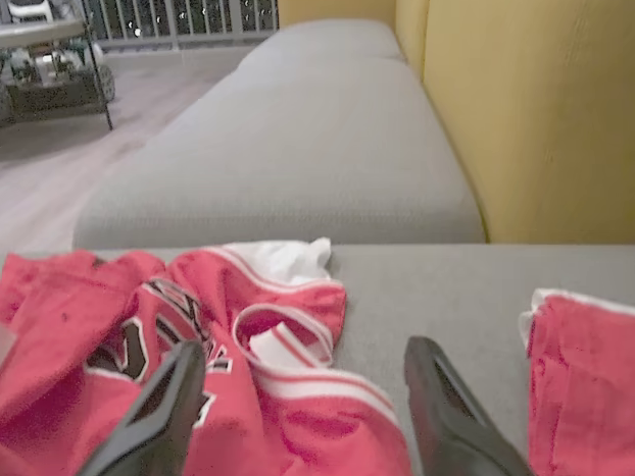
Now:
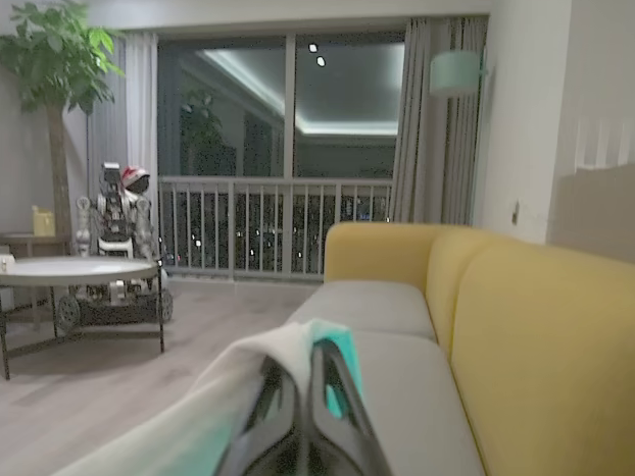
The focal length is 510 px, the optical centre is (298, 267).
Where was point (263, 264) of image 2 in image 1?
[210, 24]
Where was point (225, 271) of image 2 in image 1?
[167, 39]
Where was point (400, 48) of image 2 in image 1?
out of view
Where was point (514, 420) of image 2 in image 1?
[485, 82]
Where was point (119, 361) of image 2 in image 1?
[67, 138]
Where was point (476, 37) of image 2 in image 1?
out of view
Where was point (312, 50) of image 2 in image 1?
out of view
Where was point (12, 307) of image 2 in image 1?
out of view
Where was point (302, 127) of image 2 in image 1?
out of view
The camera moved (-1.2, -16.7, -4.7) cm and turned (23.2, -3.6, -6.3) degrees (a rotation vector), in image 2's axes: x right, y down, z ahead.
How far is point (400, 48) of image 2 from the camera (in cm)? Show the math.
Match in image 1: out of view, so can't triangulate
Depth by eye ≈ 322.0 cm
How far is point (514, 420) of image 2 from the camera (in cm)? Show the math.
Match in image 1: (485, 82)
Lens distortion: small
Without the rotation = (485, 82) rotated by (-23.2, 3.6, 6.3) degrees = (519, 316)
Shift in y = 316 - 420 = -104 px
Pixels from centre = 316 - 267 = 49 px
Depth = (focal length × move down - pixels from centre × move ahead) / shift = (510 × (-16.7) - 49 × (-4.7)) / (-104) = (-8517 - (-230.3)) / (-104) = -8286.7 / (-104) = 79.7 cm
